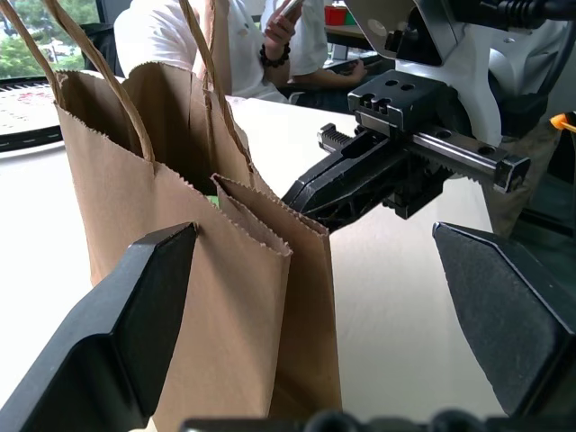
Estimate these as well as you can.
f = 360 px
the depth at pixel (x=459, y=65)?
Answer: 147 millimetres.
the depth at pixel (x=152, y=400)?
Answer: 72 millimetres.
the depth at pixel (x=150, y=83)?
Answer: 175 millimetres.
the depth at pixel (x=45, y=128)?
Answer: 400 millimetres.
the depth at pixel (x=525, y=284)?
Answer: 67 millimetres.
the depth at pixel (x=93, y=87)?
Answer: 164 millimetres.
